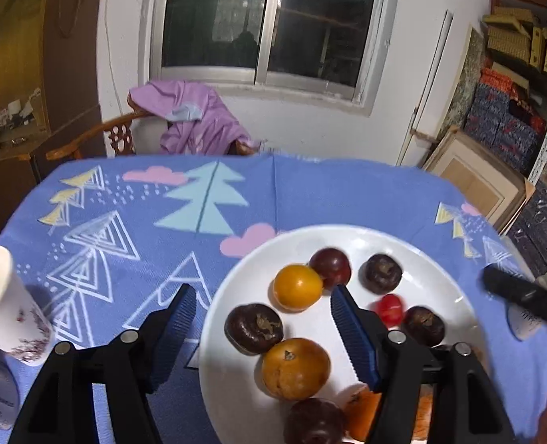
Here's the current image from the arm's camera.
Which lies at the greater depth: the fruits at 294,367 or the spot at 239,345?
spot at 239,345
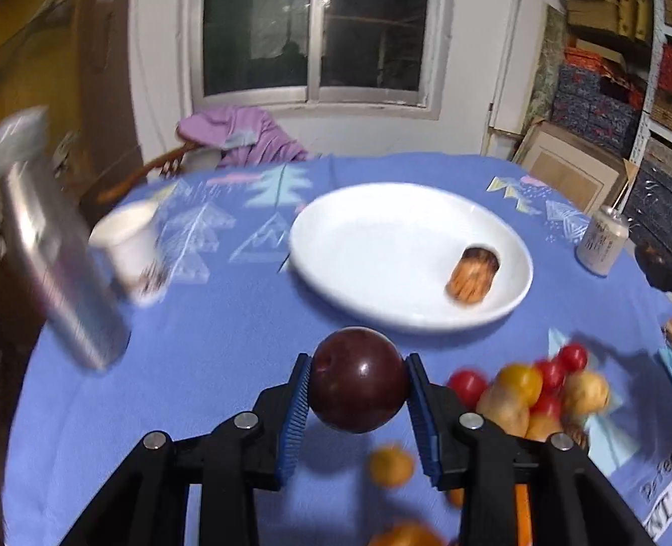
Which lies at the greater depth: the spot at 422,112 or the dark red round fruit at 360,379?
spot at 422,112
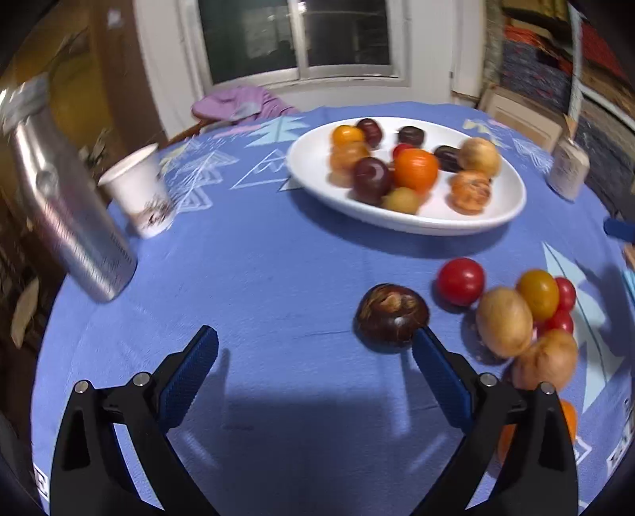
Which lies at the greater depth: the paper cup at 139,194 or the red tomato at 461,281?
paper cup
